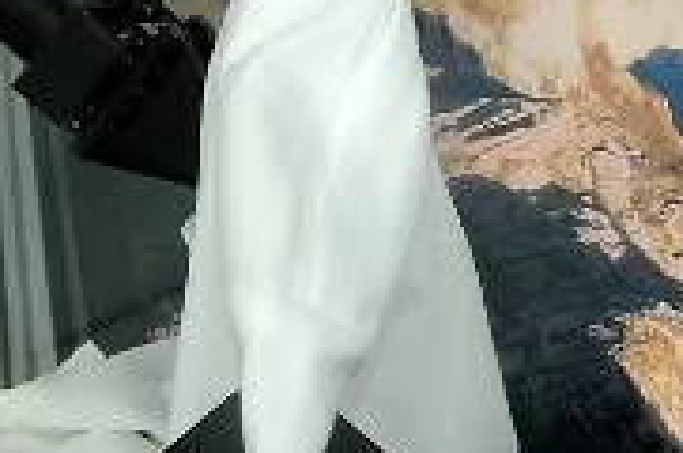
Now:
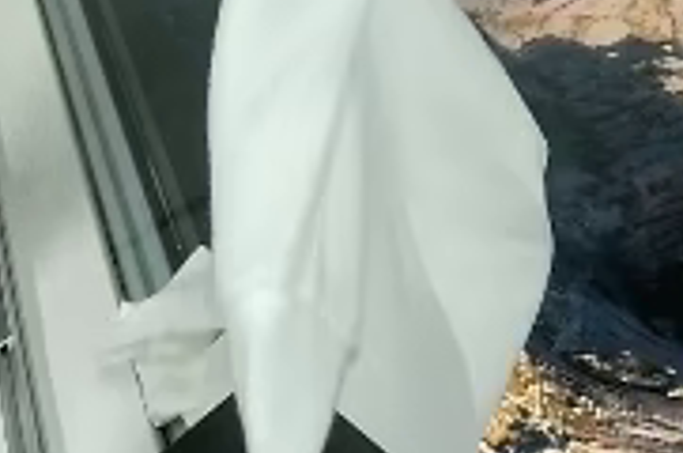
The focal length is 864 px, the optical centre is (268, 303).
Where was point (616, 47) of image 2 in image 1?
[538, 193]
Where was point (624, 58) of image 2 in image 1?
[543, 205]
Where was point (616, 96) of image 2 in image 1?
[532, 240]
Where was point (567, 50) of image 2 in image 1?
[490, 191]
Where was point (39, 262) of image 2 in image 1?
out of view
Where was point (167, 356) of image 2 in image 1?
out of view
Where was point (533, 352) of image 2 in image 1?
out of view
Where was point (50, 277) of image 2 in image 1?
out of view
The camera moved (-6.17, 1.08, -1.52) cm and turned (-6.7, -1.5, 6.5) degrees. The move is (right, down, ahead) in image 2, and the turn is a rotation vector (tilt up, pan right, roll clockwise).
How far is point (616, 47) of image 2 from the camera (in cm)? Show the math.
In image 1: (538, 193)
Lens distortion: small
Without the rotation = (538, 193) rotated by (6.7, 1.5, -6.5) degrees = (549, 55)
Shift in x = 549 - 616 = -67 px
Pixels from centre = 549 - 268 = 281 px
Depth = (focal length * move right - pixels from centre * move ahead) / shift = (864 * (-6.17) - 281 * (-1.52)) / (-67) = (-5330.88 - (-427.12)) / (-67) = -4903.76 / (-67) = 73.2 cm
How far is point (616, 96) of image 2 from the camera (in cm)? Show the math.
In image 1: (532, 240)
Lens distortion: small
Without the rotation = (532, 240) rotated by (6.7, 1.5, -6.5) degrees = (547, 104)
Shift in x = 547 - 616 = -69 px
Pixels from centre = 547 - 268 = 279 px
Depth = (focal length * move right - pixels from centre * move ahead) / shift = (864 * (-6.17) - 279 * (-1.52)) / (-69) = (-5330.88 - (-424.08)) / (-69) = -4906.8 / (-69) = 71.1 cm
